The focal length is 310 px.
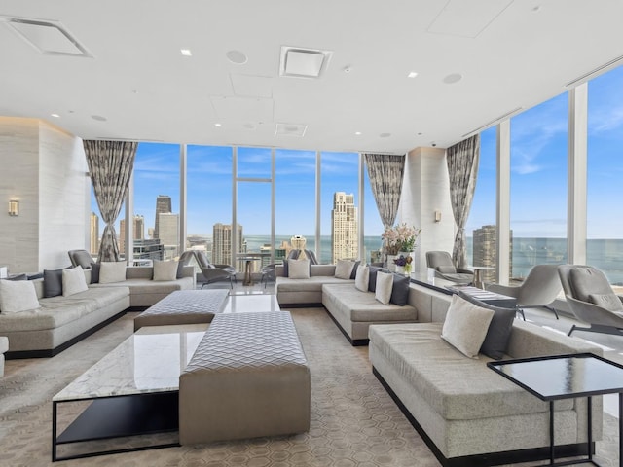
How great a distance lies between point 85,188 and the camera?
717 centimetres

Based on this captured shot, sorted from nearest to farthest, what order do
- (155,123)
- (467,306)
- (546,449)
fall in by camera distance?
(546,449) < (467,306) < (155,123)

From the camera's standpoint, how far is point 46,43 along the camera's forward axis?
3273mm

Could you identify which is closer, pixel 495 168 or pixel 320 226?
pixel 495 168

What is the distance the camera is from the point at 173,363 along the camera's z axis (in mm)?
2264

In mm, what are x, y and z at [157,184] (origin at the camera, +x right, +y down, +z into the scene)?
(-3846, -1225, 7707)

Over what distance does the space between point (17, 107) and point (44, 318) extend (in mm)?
3988

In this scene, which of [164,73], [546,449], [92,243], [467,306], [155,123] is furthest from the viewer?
[92,243]

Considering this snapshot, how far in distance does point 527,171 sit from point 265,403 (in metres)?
6.11

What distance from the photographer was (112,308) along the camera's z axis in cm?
442

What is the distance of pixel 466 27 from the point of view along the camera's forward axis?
2982 mm

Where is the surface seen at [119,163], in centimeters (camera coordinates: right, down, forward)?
(-443, -160, 713)

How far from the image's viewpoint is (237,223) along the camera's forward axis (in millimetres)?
7980

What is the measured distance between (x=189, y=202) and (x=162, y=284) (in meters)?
3.08

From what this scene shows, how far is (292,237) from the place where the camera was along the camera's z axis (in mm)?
8219

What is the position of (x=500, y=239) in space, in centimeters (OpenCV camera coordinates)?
(377, 13, 616)

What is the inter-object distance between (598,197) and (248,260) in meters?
6.76

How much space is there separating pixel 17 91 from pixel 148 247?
4135 mm

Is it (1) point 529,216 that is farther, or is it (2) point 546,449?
(1) point 529,216

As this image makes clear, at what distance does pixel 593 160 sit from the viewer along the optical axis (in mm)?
4738

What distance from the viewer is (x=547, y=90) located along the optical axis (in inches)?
170

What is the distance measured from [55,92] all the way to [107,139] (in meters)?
2.50

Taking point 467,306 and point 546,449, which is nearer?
point 546,449
